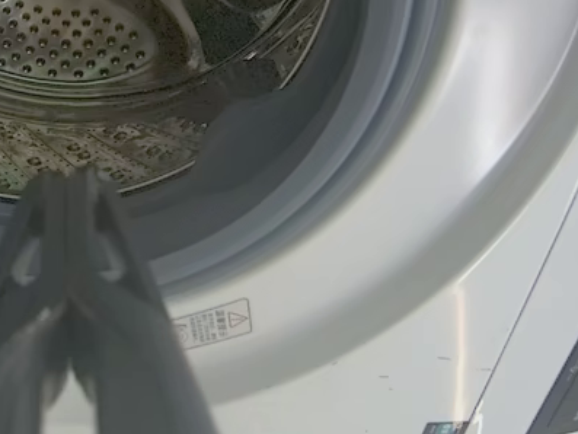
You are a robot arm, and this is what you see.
What's the depth to point (354, 143)? [inches] A rough figure will do. Spell it out. Answer: Fourteen inches.
I need to know which is nearer the camera, point (227, 34) or point (388, 16). Answer: Point (388, 16).
Guess how far point (348, 115) is from the lens. [inches] A rough figure will do. Spell it out. Answer: Thirteen inches.
